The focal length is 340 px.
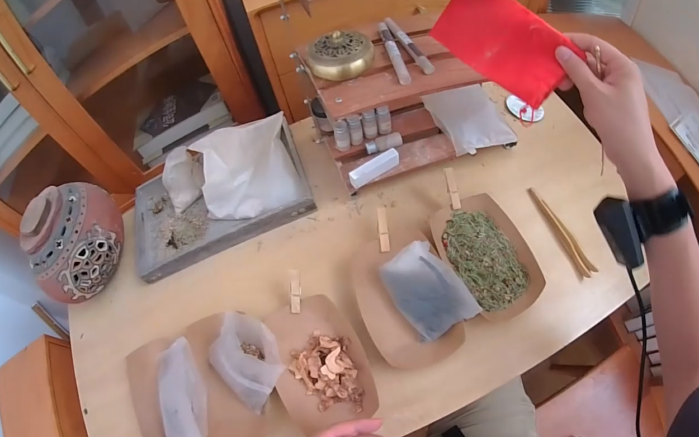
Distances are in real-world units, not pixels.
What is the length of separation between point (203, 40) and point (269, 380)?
1.967 ft

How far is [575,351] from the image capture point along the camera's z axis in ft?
3.255

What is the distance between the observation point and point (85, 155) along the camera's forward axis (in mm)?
611

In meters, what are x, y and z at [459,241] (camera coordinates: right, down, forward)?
(0.150, 0.030, 0.453)

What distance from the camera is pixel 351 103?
361 mm

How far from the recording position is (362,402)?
0.375 meters

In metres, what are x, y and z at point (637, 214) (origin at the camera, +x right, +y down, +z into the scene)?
(0.251, -0.015, 0.225)

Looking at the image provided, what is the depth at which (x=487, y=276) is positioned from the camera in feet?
1.374

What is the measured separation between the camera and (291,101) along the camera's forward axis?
72.8 centimetres

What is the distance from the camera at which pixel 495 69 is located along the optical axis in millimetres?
302

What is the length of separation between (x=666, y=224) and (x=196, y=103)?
3.028ft

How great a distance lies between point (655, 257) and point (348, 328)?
0.361 metres

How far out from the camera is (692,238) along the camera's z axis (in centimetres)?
18.8

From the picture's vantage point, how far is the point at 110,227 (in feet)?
1.524

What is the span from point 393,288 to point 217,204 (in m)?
0.295

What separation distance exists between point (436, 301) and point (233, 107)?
63.7 cm

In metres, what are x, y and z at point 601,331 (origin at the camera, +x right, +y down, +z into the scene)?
(1.020, 0.427, 1.059)

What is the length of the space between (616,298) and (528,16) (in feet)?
1.391
